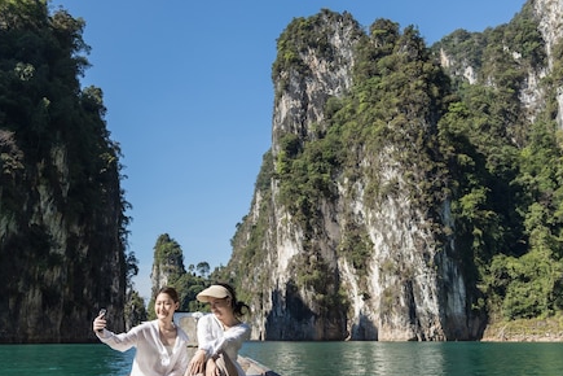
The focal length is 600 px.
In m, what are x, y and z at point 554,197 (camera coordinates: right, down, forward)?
(22.25, 0.78, 50.49)

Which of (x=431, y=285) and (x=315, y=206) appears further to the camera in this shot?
(x=315, y=206)

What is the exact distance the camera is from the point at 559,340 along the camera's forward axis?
41786 mm

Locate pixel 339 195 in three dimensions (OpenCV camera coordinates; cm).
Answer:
(527, 64, 5518)

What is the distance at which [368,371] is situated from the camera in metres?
16.4

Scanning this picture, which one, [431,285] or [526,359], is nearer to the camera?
[526,359]

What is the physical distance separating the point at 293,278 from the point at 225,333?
159 feet

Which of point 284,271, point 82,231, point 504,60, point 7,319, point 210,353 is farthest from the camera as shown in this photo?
point 504,60

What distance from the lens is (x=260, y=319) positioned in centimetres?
5996

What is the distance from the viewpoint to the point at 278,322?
5326cm

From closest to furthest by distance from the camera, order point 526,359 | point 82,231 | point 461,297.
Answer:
1. point 526,359
2. point 82,231
3. point 461,297

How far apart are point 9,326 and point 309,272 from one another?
26393 millimetres

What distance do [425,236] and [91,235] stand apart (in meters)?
24.5

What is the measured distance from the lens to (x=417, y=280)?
4562cm

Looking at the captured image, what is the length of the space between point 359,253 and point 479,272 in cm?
928

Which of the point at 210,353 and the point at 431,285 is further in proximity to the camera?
the point at 431,285

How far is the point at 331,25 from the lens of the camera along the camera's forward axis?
66040 millimetres

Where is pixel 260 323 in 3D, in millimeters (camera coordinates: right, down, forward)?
(-2074, 13356, 59489)

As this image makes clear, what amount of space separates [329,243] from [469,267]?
1203 cm

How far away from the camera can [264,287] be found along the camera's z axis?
62613 millimetres

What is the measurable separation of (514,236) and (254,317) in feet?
89.3

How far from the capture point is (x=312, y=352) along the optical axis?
1094 inches

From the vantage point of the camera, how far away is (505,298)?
45.7 m
